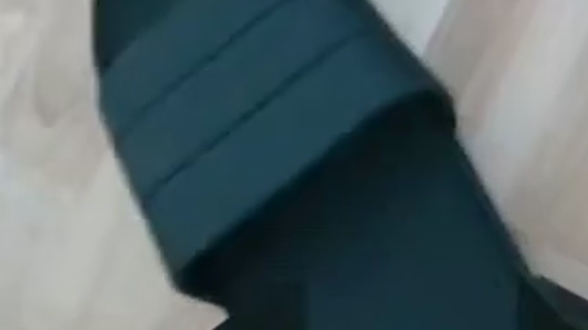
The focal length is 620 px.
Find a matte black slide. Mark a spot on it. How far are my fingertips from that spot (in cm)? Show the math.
Where the fingertips would meet: at (420, 310), depth ≈ 11.0 cm
Matte black slide: at (275, 109), depth ≈ 15.4 cm
Forward = object depth - fingertip depth = 15.4 - 11.0 = 4.4 cm
Right of the fingertips ≈ -3.2 cm
Down from the fingertips ≈ -4.2 cm
Total distance = sqrt(forward^2 + right^2 + down^2) = sqrt(4.4^2 + (-3.2)^2 + (-4.2)^2) = 6.9 cm
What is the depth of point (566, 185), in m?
0.201
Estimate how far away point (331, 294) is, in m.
0.183
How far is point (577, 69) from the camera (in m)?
0.202
